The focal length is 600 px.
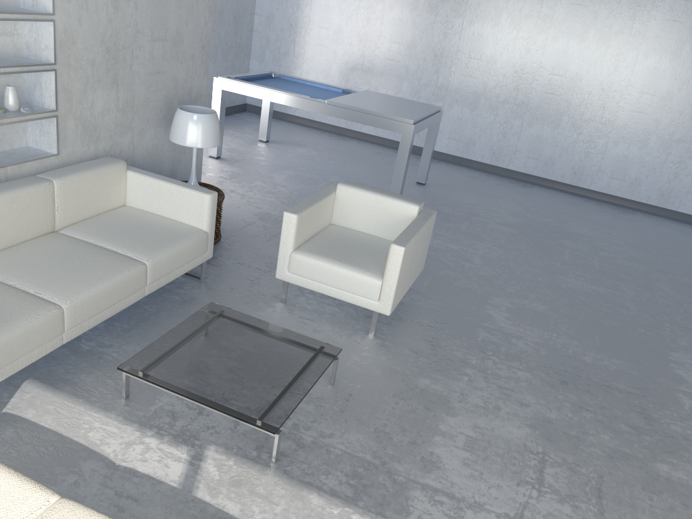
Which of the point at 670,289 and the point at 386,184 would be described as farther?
the point at 386,184

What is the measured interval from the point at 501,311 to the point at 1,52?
11.1 ft

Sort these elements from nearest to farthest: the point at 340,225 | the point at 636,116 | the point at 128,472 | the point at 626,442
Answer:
the point at 128,472, the point at 626,442, the point at 340,225, the point at 636,116

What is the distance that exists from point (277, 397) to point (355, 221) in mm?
1680

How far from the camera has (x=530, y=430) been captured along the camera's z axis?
2.97 m

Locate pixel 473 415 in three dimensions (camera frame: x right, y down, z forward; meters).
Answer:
(0.64, 0.78, 3.01)

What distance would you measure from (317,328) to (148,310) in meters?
0.97

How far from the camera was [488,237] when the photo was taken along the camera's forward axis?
17.8 feet

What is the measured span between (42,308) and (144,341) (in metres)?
0.64

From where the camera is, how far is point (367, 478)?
249 cm

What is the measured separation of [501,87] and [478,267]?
11.2 ft

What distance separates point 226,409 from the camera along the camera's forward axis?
2.45 m

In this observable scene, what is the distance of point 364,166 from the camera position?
6.95 m

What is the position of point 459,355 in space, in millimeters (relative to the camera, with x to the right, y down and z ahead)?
(662, 559, 3505)

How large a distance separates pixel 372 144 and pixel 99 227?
17.0 ft

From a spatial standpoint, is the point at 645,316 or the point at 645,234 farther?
the point at 645,234

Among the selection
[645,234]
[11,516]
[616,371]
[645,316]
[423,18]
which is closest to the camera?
[11,516]

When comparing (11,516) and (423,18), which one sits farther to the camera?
(423,18)

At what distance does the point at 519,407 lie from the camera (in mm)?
3127

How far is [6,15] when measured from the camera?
289cm

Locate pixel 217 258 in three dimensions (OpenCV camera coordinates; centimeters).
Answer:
(-88, -1, 413)

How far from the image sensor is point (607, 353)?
3827 mm

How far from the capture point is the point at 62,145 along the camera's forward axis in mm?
3458
